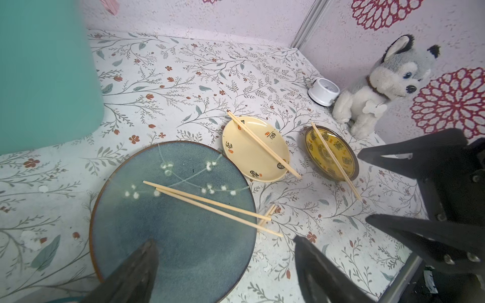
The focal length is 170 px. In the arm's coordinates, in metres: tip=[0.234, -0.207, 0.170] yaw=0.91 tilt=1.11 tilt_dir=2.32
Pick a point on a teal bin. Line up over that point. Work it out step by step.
Teal bin: at (51, 98)
Spot straight below the gripper: (194, 264)
Error right in the image ≈ -0.191 m
Error up in the image ≈ 0.145 m
Image right, in the arm's axes = (cos(yaw), sin(yaw)) = (cos(0.91), sin(0.91)) = (0.614, 0.790)
Image up, in the arm's axes = (-sin(yaw), cos(yaw)) = (-0.790, 0.614)
Move = error right × image right + error up × image up = -0.191 × (0.614, 0.790) + 0.145 × (-0.790, 0.614) = (-0.232, -0.062) m
Target = tip + move = (0.234, -0.207) + (-0.232, -0.062) = (0.002, -0.269) m
Distance to move = √((-0.232)² + (-0.062)²) = 0.240 m
Lined up to begin with (within 0.02 m)? 0.240 ≥ 0.02, so no
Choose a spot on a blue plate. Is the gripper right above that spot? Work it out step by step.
Blue plate: at (204, 243)
Spot straight below the gripper: (194, 264)
Error right in the image ≈ 0.010 m
Error up in the image ≈ 0.023 m
Image right, in the arm's axes = (cos(yaw), sin(yaw)) = (cos(0.91), sin(0.91)) = (0.614, 0.790)
Image up, in the arm's axes = (-sin(yaw), cos(yaw)) = (-0.790, 0.614)
Move = error right × image right + error up × image up = 0.010 × (0.614, 0.790) + 0.023 × (-0.790, 0.614) = (-0.012, 0.022) m
Target = tip + move = (0.234, -0.207) + (-0.012, 0.022) = (0.222, -0.185) m
Distance to move = √((-0.012)² + 0.022²) = 0.025 m
Lined up (within 0.02 m)? 0.025 ≥ 0.02, so no
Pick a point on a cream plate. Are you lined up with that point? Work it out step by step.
Cream plate: at (255, 162)
Spot straight below the gripper: (194, 264)
Error right in the image ≈ 0.099 m
Error up in the image ≈ 0.162 m
Image right, in the arm's axes = (cos(yaw), sin(yaw)) = (cos(0.91), sin(0.91)) = (0.614, 0.790)
Image up, in the arm's axes = (-sin(yaw), cos(yaw)) = (-0.790, 0.614)
Move = error right × image right + error up × image up = 0.099 × (0.614, 0.790) + 0.162 × (-0.790, 0.614) = (-0.067, 0.178) m
Target = tip + move = (0.234, -0.207) + (-0.067, 0.178) = (0.167, -0.029) m
Distance to move = √((-0.067)² + 0.178²) = 0.190 m
Lined up (within 0.02 m)? 0.190 ≥ 0.02, so no
